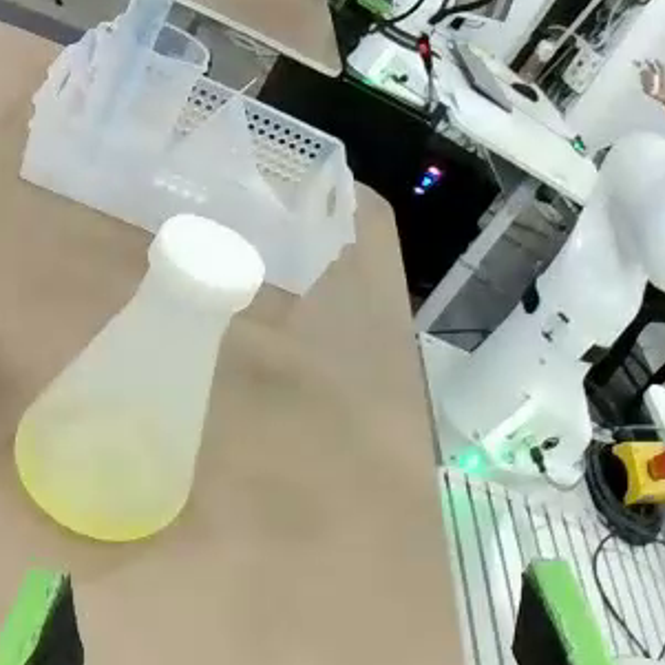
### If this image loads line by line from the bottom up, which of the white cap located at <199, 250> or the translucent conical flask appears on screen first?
the translucent conical flask

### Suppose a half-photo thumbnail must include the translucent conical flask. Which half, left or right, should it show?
left

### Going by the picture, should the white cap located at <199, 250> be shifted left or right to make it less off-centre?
right

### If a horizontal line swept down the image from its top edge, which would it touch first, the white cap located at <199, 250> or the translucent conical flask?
the white cap

